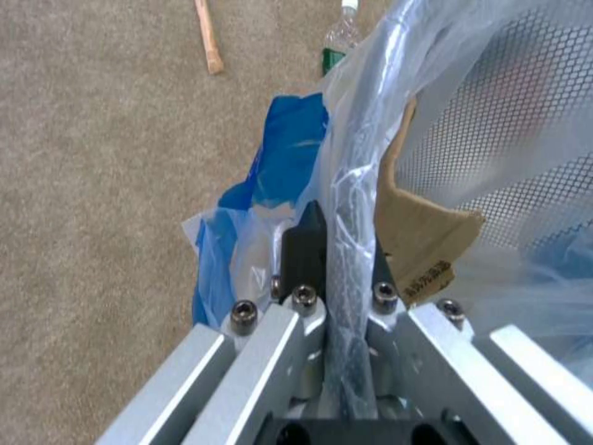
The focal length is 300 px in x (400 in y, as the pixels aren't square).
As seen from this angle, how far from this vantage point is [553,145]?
201mm

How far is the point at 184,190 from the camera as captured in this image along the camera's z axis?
0.41 metres

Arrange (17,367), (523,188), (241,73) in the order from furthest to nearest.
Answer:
(241,73)
(17,367)
(523,188)

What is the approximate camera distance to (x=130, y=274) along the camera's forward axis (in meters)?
0.36

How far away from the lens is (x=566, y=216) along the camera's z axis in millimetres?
205

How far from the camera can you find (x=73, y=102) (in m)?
0.41

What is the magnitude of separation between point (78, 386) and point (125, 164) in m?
0.21

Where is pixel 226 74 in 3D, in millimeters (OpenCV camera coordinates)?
(-116, -185, 496)

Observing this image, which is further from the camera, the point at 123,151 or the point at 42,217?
the point at 123,151

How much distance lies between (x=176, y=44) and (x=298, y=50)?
213 millimetres

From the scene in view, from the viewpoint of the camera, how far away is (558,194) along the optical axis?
206 millimetres

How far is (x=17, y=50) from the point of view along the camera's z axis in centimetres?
41.6

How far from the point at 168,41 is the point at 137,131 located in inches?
5.60

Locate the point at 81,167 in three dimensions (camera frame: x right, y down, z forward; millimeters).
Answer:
(-280, -54, 387)

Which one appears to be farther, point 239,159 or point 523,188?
point 239,159

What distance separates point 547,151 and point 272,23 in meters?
0.48

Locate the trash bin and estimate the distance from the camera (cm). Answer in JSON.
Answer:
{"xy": [493, 124], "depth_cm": 21.5}

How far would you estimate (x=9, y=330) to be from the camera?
314mm
